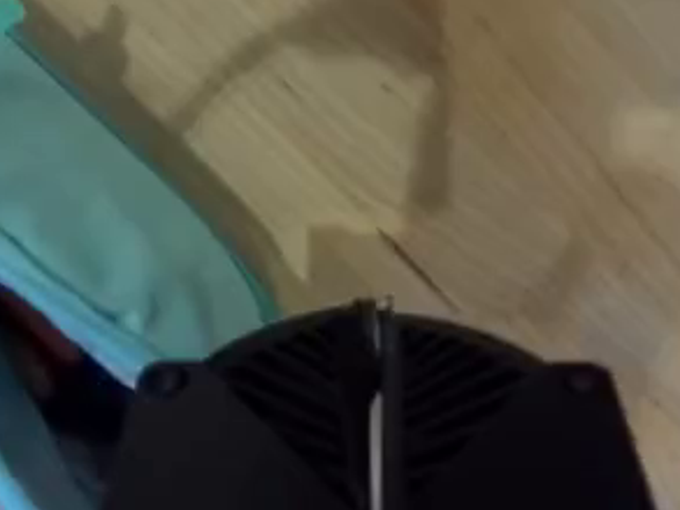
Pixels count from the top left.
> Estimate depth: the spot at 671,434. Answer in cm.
Close to 29.1 centimeters.
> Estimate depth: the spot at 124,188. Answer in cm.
Close to 22.5 centimeters.
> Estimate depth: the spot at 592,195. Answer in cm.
Close to 27.4 centimeters.
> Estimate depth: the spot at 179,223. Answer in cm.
Close to 23.9 centimeters.
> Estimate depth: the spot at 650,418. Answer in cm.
Close to 29.1 centimeters.
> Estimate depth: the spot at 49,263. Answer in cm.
Close to 18.7 centimeters.
